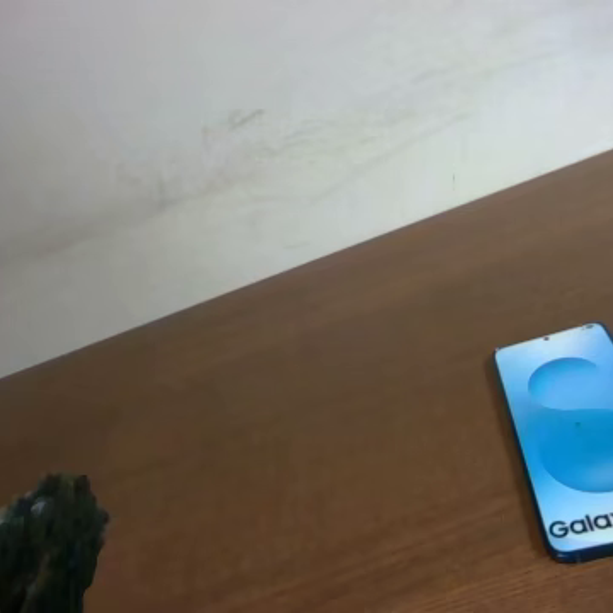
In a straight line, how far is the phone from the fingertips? About 239 millimetres from the phone.
